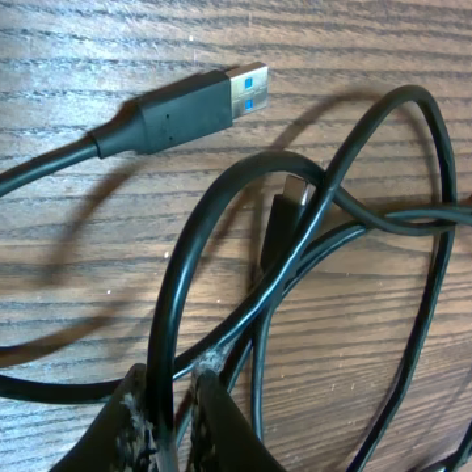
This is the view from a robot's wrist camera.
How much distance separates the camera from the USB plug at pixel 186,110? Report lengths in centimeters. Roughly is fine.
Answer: 10 cm
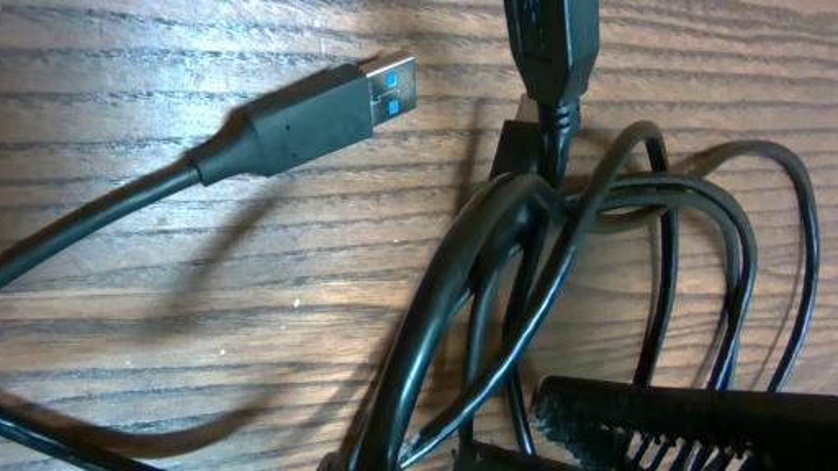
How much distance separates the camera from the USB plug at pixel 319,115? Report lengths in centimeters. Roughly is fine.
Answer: 10 cm
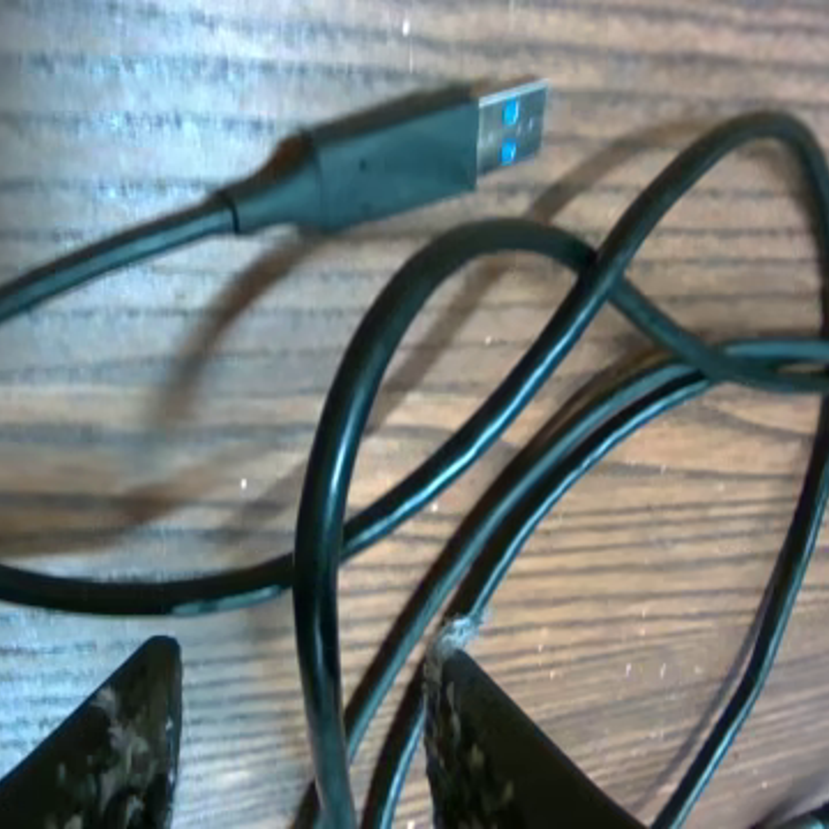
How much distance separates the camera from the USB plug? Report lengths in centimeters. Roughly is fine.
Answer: 10 cm
